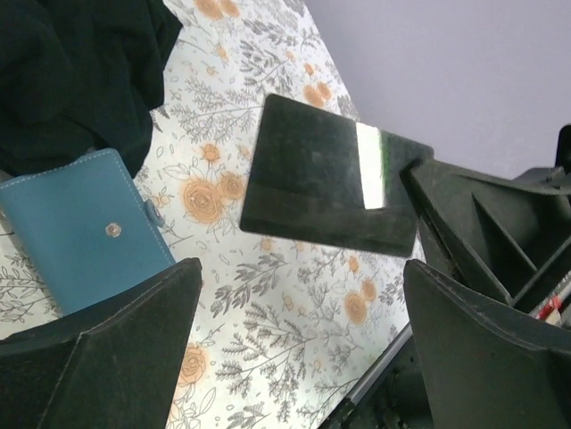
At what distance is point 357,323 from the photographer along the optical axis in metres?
0.441

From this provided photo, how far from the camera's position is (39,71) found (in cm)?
20.5

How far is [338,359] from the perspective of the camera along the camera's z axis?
398mm

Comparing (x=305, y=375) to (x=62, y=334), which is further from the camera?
(x=305, y=375)

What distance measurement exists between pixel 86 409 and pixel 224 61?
0.434 meters

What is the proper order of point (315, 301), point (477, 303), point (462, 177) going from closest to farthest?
point (477, 303) < point (462, 177) < point (315, 301)

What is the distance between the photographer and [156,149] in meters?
0.345

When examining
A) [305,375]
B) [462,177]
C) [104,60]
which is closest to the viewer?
[462,177]

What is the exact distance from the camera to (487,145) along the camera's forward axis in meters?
0.584

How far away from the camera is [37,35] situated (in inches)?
7.86

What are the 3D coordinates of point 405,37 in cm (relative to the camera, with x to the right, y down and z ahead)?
(19.8, -29.1, 62.0)

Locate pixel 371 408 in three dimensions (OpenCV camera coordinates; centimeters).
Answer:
(9.0, 20.2, 39.0)

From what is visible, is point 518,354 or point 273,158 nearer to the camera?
point 518,354

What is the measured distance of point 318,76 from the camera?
59.5 centimetres

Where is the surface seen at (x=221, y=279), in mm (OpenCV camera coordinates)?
(-55, 57, 340)

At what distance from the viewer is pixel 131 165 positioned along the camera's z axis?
313 millimetres

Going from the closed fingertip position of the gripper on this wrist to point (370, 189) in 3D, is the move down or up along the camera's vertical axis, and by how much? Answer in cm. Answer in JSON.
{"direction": "up", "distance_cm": 3.1}

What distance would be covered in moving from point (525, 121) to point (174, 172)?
0.506 metres

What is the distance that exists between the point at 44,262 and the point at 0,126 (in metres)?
0.080

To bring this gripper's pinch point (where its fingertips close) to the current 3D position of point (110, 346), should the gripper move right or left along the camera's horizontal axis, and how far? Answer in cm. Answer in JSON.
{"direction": "left", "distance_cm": 4.5}

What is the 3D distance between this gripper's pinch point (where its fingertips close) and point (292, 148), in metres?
0.046

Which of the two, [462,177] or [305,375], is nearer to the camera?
[462,177]

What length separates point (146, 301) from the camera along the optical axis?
0.336ft

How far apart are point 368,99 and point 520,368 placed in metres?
0.665

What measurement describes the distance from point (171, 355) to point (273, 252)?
0.901 feet

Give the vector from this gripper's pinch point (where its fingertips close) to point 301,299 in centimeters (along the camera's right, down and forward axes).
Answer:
(1.0, 6.8, 24.6)

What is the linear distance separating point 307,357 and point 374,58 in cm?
51.7
